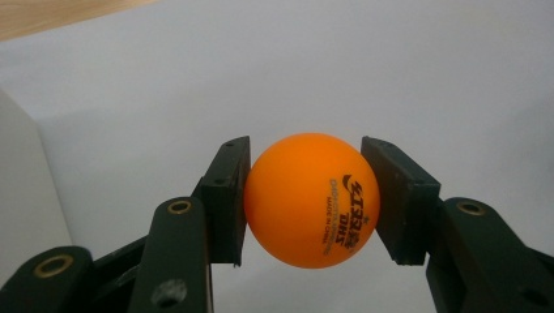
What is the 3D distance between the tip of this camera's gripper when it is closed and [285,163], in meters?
0.027

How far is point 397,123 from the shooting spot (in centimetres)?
25.2

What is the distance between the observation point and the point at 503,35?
1.049ft

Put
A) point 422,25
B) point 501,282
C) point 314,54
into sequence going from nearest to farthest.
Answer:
1. point 501,282
2. point 314,54
3. point 422,25

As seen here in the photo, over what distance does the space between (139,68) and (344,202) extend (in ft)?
0.783

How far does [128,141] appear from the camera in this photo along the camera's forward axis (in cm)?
21.8

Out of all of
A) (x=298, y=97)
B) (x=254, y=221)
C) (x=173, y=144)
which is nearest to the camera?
(x=254, y=221)

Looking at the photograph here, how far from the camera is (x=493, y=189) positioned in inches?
9.15

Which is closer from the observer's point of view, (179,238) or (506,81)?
(179,238)

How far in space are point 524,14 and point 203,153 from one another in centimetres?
41.0

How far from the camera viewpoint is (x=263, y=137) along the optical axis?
0.232 m

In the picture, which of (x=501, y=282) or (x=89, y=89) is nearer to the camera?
(x=501, y=282)

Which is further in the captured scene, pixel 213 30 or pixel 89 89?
pixel 213 30

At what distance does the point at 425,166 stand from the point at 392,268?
0.091 m

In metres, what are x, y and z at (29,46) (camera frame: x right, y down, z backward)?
(-0.219, -0.098, -0.249)

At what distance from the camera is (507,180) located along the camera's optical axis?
238 mm

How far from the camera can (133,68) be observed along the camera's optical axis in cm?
24.9

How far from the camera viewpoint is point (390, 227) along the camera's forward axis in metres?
0.085

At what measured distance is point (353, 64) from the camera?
278 mm

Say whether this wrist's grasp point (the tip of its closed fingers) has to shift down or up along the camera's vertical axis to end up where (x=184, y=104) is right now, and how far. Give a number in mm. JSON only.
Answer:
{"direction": "up", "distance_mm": 46}

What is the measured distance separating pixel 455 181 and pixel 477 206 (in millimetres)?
186

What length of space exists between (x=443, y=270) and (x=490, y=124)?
0.255 metres

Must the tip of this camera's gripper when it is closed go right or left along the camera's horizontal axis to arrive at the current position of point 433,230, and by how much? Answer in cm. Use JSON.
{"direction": "right", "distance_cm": 3.3}

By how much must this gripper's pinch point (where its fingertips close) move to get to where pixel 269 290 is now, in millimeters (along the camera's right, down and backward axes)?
(-15, 84, -71)

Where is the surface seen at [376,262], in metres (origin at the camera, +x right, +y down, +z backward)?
(0.069, 0.074, -0.196)

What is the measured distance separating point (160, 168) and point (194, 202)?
0.495ft

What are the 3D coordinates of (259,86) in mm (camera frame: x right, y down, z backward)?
(-16, -63, -254)
